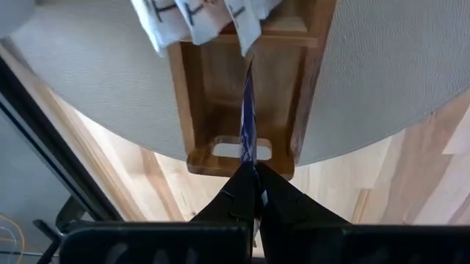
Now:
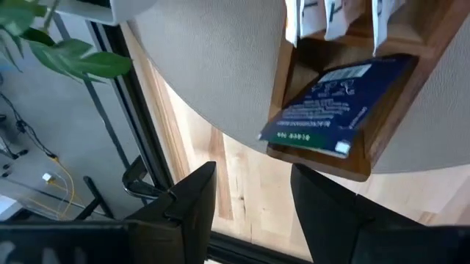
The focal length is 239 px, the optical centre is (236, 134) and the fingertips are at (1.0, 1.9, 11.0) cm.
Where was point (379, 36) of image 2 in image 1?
[249, 33]
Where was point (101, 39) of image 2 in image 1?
out of view
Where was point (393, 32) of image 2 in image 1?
[279, 26]
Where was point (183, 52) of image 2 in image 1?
[81, 71]
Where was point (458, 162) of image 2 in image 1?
[376, 138]
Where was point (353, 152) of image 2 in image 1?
[275, 152]
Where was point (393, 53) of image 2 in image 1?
[281, 46]
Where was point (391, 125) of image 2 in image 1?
[302, 119]
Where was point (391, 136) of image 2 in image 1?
[305, 129]
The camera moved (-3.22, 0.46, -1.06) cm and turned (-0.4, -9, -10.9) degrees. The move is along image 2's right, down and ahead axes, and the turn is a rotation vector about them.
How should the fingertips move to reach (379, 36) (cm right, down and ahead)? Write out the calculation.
Match in image 1: (249, 33)
Lens distortion: small
Corrected for the turn = (249, 33) rotated by (0.4, 9, 10.9) degrees = (307, 36)
Shift in x = 307 - 379 = -72 px
Pixels from centre = 307 - 236 = 71 px
Depth = (focal length · move right - pixels from centre · move ahead) / shift = (239 · (-3.22) - 71 · (-1.06)) / (-72) = (-769.58 - (-75.26)) / (-72) = -694.32 / (-72) = 9.6 cm
Right of the camera = (x - centre x) · depth / focal length = (379 - 236) · 9.6 / 239 = 5.7 cm
Down from the camera = (y - centre y) · depth / focal length = (36 - 134) · 9.6 / 239 = -3.9 cm
From the fingertips = (right, down, depth) - fingertips = (5.7, -3.9, 9.6) - (1.0, 1.9, 11.0) = (4.7, -5.8, -1.4) cm
Between the fingers? no
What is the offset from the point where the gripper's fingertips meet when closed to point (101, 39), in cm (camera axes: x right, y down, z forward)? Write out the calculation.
Match in image 1: out of view, so can't triangulate
Depth by eye ≈ 21.9 cm
Right of the camera ≈ -12.6 cm
Down from the camera ≈ -8.8 cm
From the fingertips = (right, down, depth) - fingertips = (-12.6, -8.8, 21.9) - (1.0, 1.9, 11.0) = (-13.6, -10.7, 10.9) cm
Between the fingers? no
